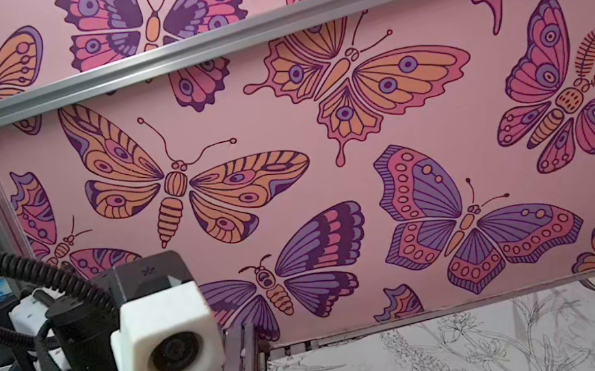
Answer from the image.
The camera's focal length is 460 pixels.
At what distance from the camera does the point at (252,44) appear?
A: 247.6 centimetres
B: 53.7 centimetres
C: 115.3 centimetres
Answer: B
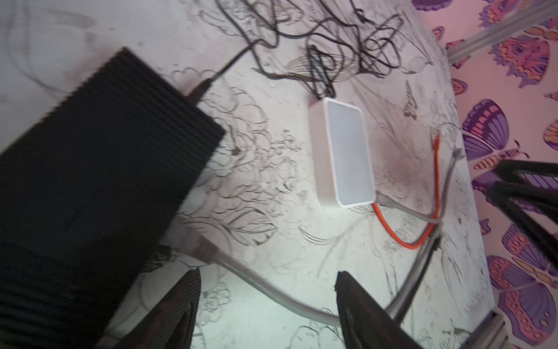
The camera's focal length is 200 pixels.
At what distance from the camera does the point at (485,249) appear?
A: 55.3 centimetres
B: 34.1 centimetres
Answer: A
